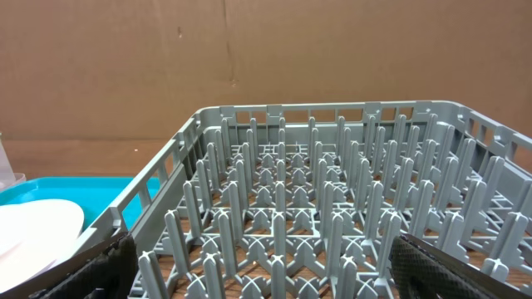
**What's the spacing between the jaw tips and the dish rack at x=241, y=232, in inches? Answer in JSON.**
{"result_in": 9.5}

